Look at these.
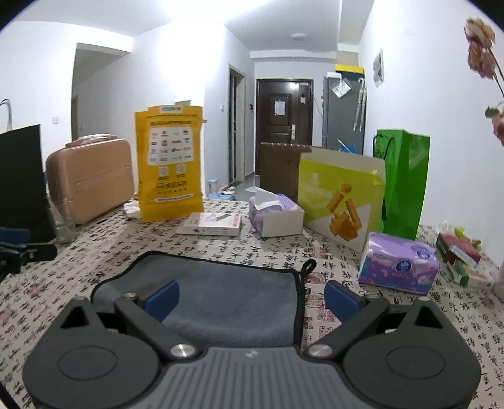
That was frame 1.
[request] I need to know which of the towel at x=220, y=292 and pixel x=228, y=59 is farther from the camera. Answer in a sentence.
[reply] Of the towel at x=220, y=292 and pixel x=228, y=59, the one sitting further away is pixel x=228, y=59.
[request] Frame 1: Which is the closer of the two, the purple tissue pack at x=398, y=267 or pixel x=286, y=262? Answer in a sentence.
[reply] Measured from the camera, the closer of the purple tissue pack at x=398, y=267 and pixel x=286, y=262 is the purple tissue pack at x=398, y=267.
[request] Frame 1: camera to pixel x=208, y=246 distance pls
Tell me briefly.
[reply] The distance from the camera to pixel x=208, y=246 is 0.487m.
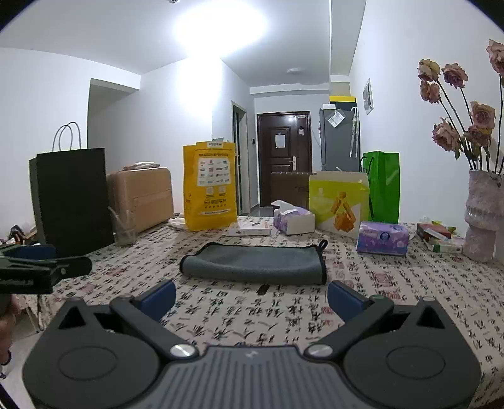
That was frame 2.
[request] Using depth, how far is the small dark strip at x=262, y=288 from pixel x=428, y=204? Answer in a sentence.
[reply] distance from the small dark strip at x=262, y=288 to pixel x=428, y=204 is roughly 1.051m
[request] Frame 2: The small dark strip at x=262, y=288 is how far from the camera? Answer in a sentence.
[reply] Along the camera's viewing axis, the small dark strip at x=262, y=288 is 0.418m out.
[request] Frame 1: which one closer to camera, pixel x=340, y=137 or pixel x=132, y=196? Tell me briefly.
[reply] Depth-wise, of pixel x=340, y=137 and pixel x=132, y=196, the nearer is pixel x=132, y=196.
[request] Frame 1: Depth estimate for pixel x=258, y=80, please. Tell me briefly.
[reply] The estimated depth of pixel x=258, y=80 from the camera is 4.195m.
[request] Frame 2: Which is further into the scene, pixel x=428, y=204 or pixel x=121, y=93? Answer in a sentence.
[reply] Of pixel x=428, y=204 and pixel x=121, y=93, the one farther from the camera is pixel x=121, y=93.
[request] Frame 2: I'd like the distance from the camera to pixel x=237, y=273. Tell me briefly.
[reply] The range from the camera to pixel x=237, y=273 is 0.445m.
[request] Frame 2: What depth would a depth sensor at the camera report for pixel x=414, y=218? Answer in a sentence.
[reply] Seen from the camera, pixel x=414, y=218 lies at a depth of 1.160m.
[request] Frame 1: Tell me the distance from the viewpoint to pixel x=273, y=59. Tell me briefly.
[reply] Along the camera's viewing axis, pixel x=273, y=59 is 3.860m out.
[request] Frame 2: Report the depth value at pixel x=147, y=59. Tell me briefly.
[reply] Along the camera's viewing axis, pixel x=147, y=59 is 2.552m out.
